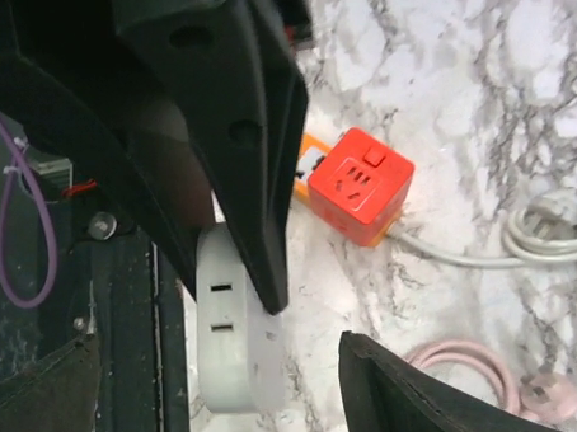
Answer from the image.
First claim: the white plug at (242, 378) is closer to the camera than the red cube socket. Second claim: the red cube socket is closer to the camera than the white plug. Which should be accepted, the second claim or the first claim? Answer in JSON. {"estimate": "the first claim"}
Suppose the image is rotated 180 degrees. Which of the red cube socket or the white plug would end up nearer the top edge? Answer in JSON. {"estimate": "the white plug"}
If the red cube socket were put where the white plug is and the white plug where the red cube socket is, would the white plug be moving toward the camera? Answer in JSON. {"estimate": "no"}
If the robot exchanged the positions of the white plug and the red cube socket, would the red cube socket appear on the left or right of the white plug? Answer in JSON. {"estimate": "left"}
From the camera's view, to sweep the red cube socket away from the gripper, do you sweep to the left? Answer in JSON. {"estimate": "no"}
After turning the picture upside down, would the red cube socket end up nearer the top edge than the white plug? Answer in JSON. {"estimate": "no"}
